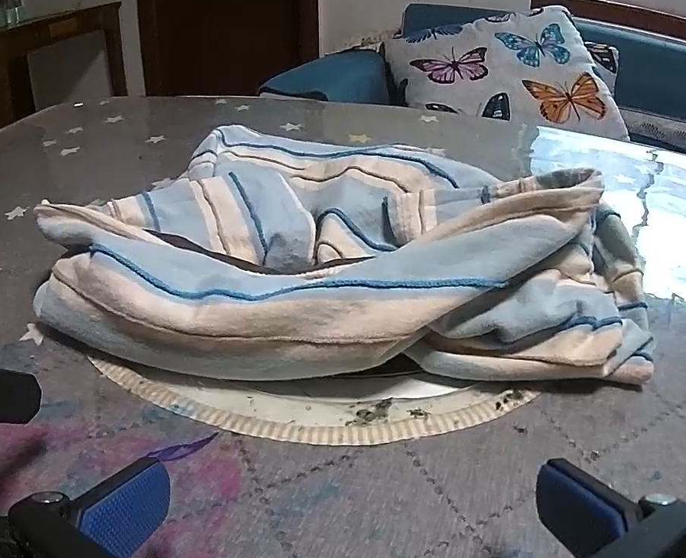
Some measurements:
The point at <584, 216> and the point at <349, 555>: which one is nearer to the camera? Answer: The point at <349, 555>.
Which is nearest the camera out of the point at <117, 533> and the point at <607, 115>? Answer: The point at <117, 533>.
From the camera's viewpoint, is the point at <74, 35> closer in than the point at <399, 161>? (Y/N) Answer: N.
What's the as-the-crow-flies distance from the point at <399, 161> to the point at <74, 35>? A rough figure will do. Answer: About 232 centimetres.
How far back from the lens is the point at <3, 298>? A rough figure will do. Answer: About 30 centimetres.
